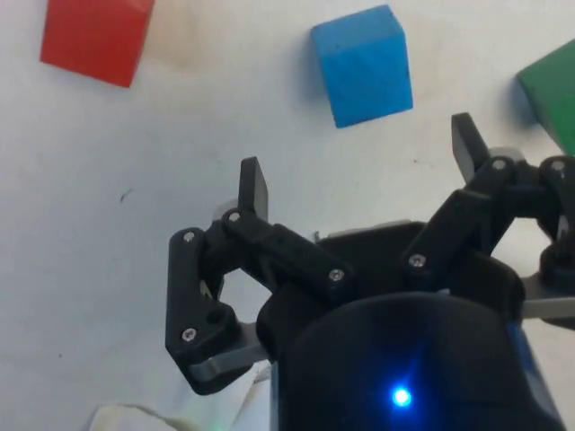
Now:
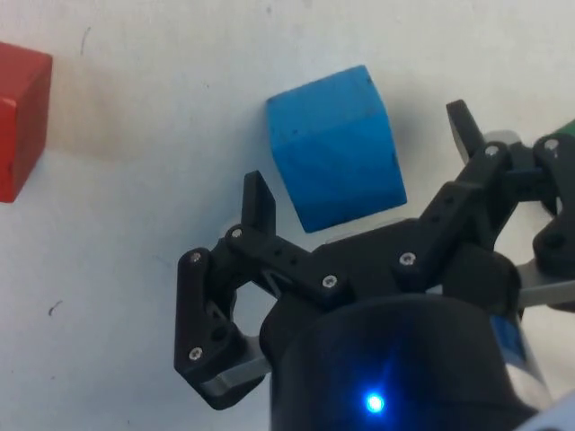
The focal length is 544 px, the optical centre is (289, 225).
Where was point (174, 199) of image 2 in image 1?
[232, 106]
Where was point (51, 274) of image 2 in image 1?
[129, 163]
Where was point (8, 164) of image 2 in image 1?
[132, 56]
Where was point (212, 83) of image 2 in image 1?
[273, 12]
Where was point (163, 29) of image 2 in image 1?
out of view
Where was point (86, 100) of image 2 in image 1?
[178, 19]
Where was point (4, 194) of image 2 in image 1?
[125, 80]
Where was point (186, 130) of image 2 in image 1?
[249, 49]
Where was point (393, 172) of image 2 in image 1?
[405, 82]
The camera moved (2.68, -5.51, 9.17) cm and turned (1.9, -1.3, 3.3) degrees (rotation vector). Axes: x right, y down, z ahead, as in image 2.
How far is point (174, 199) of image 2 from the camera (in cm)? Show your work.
Match in image 1: (232, 106)
Lens distortion: small
Corrected for the turn = (232, 106) rotated by (-1.9, 1.3, -3.3) degrees = (239, 128)
Disparity in y = 128 - 199 = -71 px
Pixels from centre = 128 - 225 = -97 px
Depth = (focal length * move down - pixels from centre * move ahead) / disparity = (544 * (-5.51) - (-97) * 9.17) / (-71) = (-2997.44 - (-889.49)) / (-71) = -2107.95 / (-71) = 29.7 cm
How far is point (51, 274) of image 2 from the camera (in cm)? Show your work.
Match in image 1: (129, 163)
Lens distortion: small
Corrected for the turn = (129, 163) rotated by (-1.9, 1.3, -3.3) degrees = (140, 190)
Disparity in x = 140 - 51 = 89 px
Pixels from centre = 140 - 289 = -149 px
Depth = (focal length * move right - pixels from centre * move ahead) / disparity = (544 * 2.68 - (-149) * 9.17) / 89 = (1457.92 - (-1366.33)) / 89 = 2824.25 / 89 = 31.7 cm
